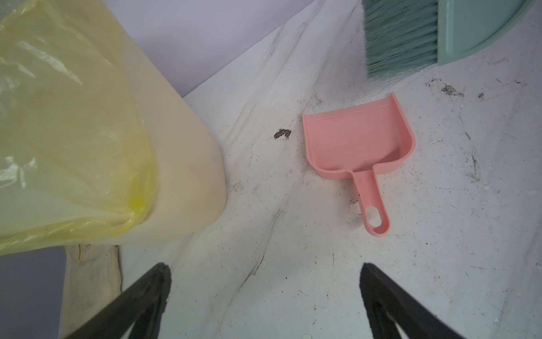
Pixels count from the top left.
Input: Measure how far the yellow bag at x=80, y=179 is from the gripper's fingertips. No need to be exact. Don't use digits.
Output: One hundred twenty-seven millimetres
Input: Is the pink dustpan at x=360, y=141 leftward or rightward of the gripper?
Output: Right
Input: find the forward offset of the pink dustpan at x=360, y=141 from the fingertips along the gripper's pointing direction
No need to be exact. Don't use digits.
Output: Two hundred seventeen millimetres
